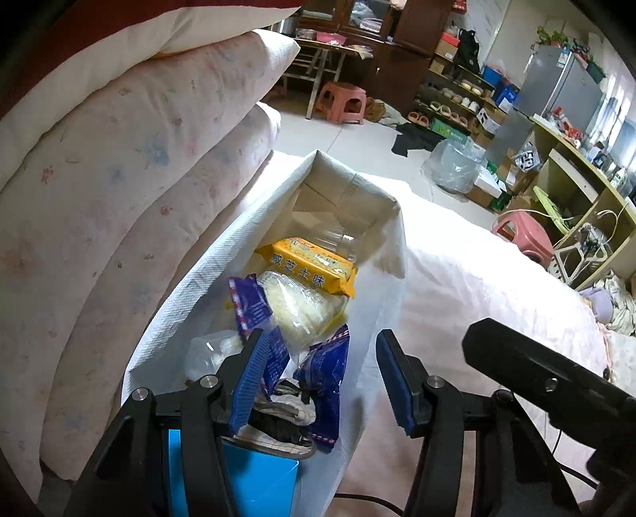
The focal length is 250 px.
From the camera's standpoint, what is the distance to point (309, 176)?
244 millimetres

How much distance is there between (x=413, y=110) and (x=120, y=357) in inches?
89.29

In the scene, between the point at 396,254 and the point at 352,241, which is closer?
the point at 396,254

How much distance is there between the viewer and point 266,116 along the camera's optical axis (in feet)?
1.05

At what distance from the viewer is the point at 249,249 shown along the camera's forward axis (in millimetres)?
182

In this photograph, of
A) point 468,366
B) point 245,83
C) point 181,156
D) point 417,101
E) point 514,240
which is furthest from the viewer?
point 417,101

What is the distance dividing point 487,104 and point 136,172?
7.256 ft

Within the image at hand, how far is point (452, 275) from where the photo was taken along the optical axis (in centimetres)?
31.8

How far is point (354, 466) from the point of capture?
17.3 centimetres

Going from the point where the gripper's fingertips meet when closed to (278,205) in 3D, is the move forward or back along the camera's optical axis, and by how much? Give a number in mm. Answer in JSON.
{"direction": "forward", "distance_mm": 72}

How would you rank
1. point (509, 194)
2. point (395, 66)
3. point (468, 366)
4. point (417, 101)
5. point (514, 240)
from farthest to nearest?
point (417, 101) → point (395, 66) → point (509, 194) → point (514, 240) → point (468, 366)

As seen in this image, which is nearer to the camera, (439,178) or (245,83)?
(245,83)

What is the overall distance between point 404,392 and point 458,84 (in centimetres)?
221.8

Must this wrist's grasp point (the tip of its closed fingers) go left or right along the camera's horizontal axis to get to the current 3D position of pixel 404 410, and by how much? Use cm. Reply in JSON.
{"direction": "right", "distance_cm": 2.6}

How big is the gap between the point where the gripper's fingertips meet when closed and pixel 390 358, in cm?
5.0

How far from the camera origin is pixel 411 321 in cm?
26.7

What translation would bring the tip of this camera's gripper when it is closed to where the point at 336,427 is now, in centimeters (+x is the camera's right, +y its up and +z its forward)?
(0.9, -6.5, 0.5)

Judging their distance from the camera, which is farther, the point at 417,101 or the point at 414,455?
the point at 417,101

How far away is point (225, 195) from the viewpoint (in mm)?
262

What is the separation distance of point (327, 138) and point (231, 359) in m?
1.31

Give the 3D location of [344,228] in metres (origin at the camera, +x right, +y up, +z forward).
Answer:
(0.027, 0.050, 0.282)

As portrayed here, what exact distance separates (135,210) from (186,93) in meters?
0.10

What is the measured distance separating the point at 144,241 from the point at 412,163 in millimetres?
1373

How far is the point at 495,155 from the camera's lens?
47.00 inches

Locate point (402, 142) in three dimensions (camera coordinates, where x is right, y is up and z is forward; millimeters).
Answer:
(515, 821, 1352)

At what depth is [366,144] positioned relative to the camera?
122.8cm

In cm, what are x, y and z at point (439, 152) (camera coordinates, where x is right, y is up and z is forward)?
(60.1, 61.1, 104.8)
